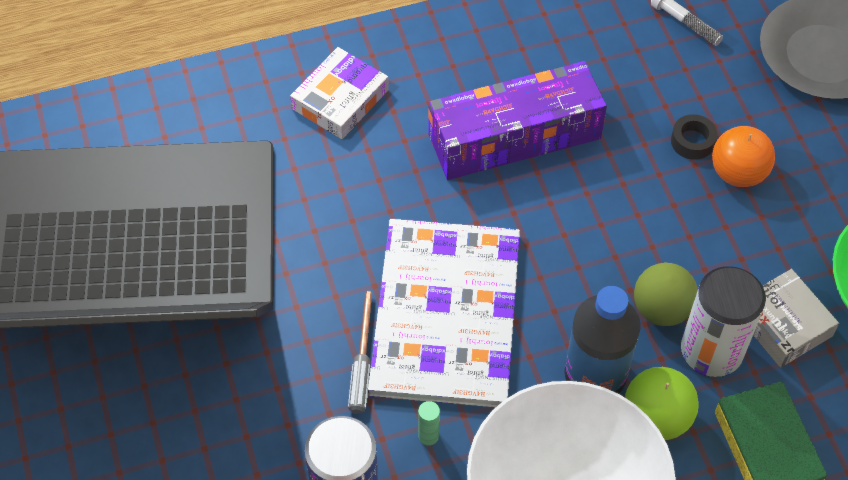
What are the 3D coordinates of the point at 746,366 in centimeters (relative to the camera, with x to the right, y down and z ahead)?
(33.7, 13.2, 153.8)

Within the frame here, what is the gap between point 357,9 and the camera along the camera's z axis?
109.55 inches

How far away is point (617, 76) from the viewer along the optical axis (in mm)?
1740

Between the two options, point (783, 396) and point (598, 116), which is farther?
point (598, 116)

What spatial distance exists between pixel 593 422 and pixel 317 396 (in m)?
0.284

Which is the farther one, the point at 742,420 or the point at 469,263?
the point at 469,263

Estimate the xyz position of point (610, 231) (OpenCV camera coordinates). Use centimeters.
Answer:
(20.6, -0.9, 162.6)

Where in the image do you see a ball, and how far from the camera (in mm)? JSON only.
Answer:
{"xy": [665, 294], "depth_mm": 1512}

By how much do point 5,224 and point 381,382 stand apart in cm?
45.8

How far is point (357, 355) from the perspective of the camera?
1.525 metres

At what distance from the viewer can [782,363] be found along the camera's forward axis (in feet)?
5.015

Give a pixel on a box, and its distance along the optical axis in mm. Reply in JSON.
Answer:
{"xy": [792, 319], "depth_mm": 1533}

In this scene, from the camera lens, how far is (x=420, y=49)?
5.776 feet

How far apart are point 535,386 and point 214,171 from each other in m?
0.458

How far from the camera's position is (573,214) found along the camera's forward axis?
5.372 feet

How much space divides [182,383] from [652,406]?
18.97 inches

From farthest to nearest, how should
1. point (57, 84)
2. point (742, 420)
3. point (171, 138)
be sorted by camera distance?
point (57, 84) > point (171, 138) > point (742, 420)

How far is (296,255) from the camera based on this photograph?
160.8cm

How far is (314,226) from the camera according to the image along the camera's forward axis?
5.341ft
